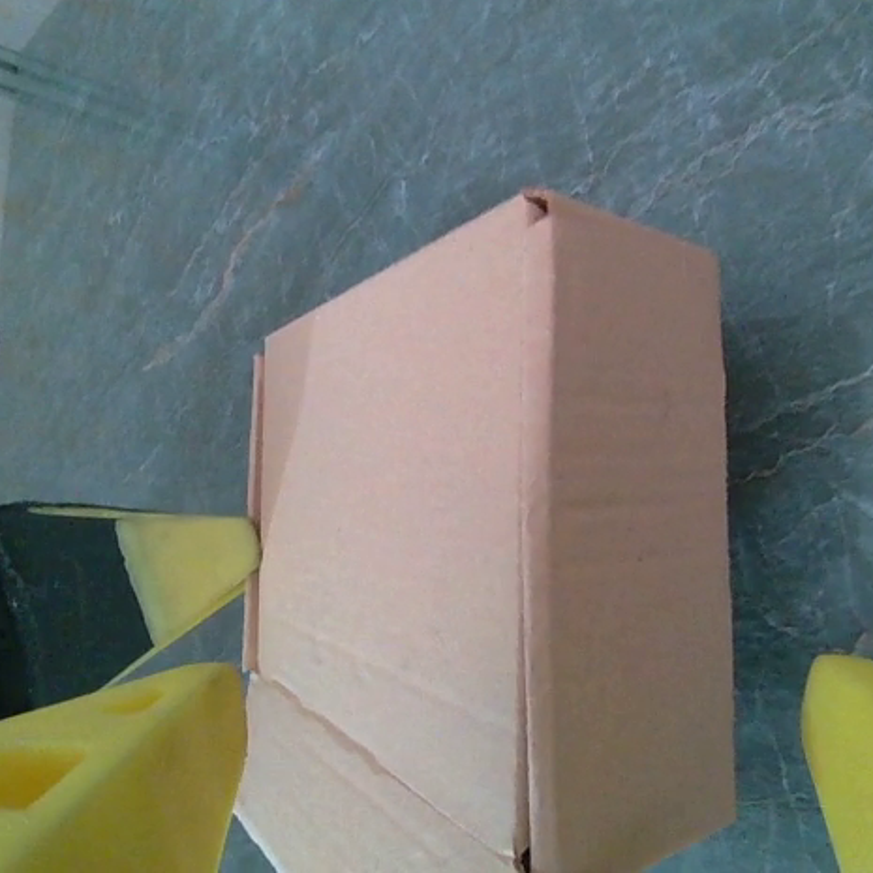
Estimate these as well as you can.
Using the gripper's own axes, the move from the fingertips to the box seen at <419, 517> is 1.8cm left, 0.1cm up and 3.9cm forward.
